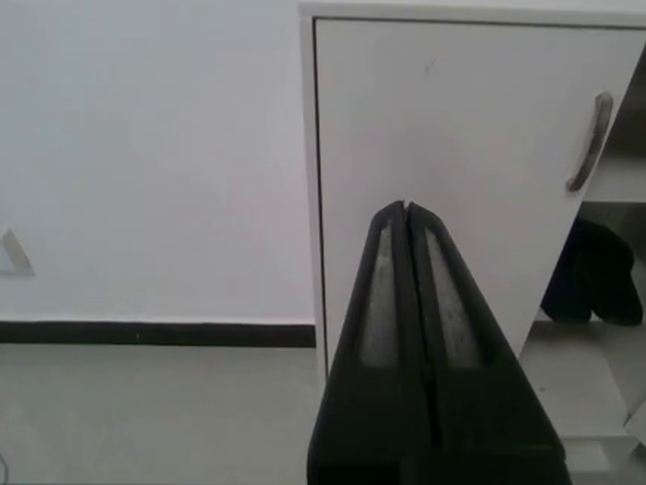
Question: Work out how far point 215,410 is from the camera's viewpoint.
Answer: 96.3 centimeters

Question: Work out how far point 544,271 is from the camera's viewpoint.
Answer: 49.7 centimeters

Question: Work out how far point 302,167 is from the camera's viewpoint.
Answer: 75.0 centimeters

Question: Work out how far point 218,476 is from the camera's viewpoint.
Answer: 87.4 centimeters

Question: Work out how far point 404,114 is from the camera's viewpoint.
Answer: 37.5 centimeters

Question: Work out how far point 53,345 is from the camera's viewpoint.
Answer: 107.8 centimeters

